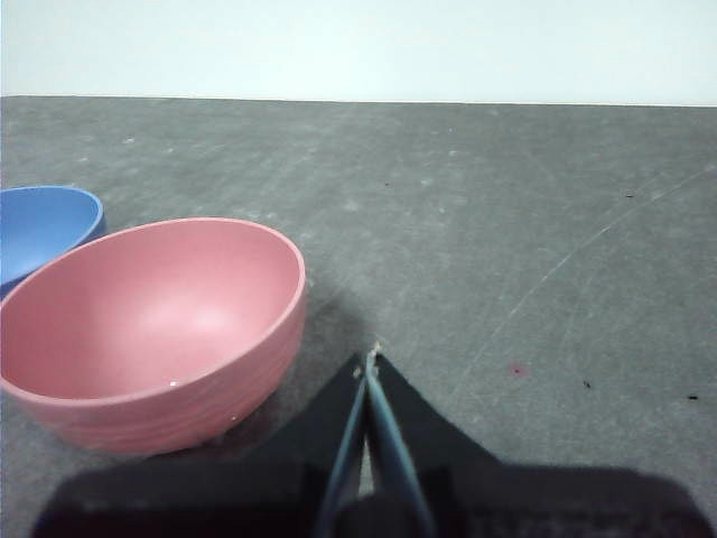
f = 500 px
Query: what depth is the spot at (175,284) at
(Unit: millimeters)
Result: approx. 315mm
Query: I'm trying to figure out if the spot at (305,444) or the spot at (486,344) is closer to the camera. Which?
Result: the spot at (305,444)
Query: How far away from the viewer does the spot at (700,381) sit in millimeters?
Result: approx. 277mm
